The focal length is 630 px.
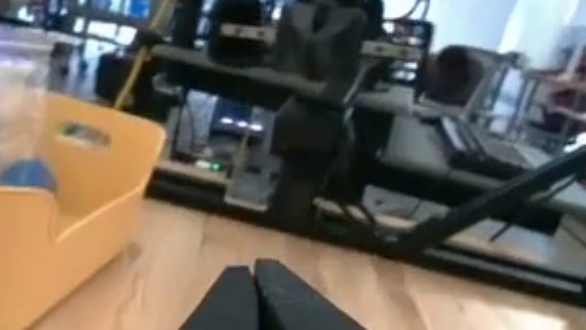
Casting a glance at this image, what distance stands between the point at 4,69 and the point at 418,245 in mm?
493

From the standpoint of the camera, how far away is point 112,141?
586 millimetres

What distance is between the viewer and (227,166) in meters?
0.83

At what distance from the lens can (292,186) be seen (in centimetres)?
74.5

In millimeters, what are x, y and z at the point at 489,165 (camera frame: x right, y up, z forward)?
(323, -1, 1132)

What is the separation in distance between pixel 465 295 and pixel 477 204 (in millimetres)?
122

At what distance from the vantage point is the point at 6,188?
34.5 centimetres

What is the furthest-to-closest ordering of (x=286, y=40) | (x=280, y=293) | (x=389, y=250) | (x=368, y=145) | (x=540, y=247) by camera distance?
(x=368, y=145)
(x=540, y=247)
(x=389, y=250)
(x=286, y=40)
(x=280, y=293)

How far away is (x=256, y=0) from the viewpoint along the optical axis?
0.58 metres

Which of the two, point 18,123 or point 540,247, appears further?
point 540,247

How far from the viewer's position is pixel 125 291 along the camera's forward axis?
49.7cm

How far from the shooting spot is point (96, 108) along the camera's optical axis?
59.0cm

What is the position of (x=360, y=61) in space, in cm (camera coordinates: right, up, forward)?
(5.4, 8.7, 55.1)

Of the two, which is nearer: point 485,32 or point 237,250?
point 237,250

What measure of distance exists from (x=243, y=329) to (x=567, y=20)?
5.66 meters

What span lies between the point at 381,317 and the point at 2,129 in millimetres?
371

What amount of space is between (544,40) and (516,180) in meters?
4.91

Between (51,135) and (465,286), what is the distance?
1.515ft

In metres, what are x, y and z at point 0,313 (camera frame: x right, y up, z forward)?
(-0.186, -0.095, 0.378)

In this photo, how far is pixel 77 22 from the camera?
4.53 meters

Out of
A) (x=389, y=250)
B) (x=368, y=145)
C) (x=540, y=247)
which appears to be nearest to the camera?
(x=389, y=250)

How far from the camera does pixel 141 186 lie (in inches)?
20.71
